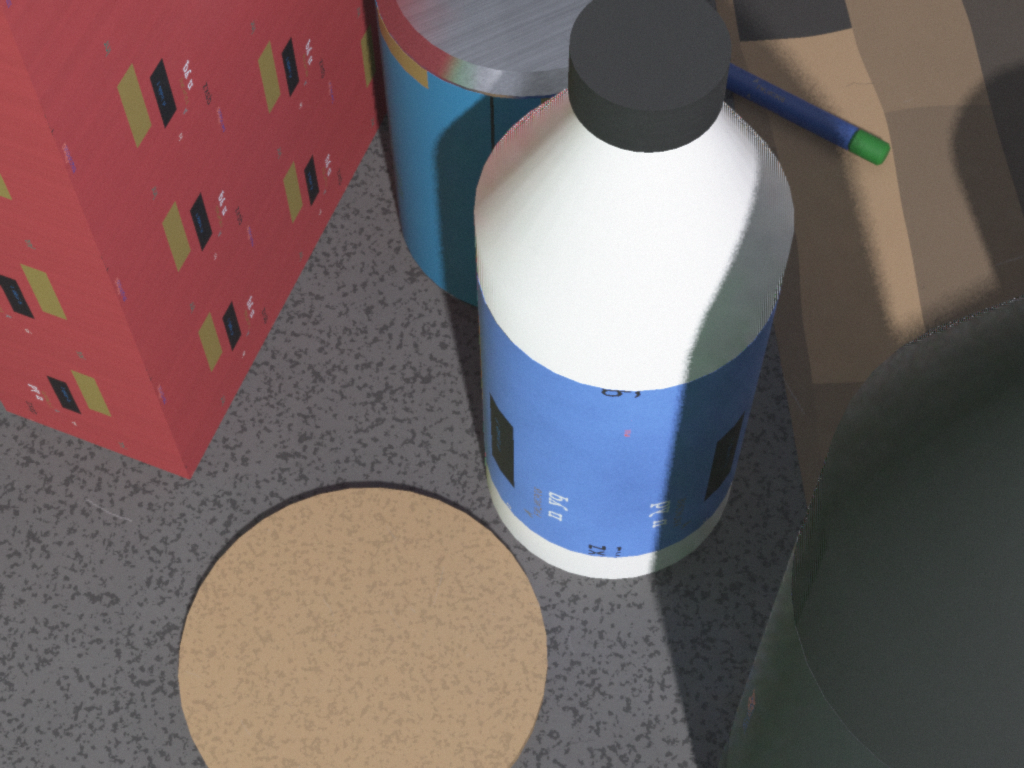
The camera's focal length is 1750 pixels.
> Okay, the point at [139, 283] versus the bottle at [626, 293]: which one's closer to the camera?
bottle at [626, 293]
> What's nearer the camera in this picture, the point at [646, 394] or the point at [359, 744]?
point at [646, 394]
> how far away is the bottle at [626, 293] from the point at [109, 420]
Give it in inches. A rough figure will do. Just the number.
7
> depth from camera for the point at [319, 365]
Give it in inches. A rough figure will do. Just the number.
20
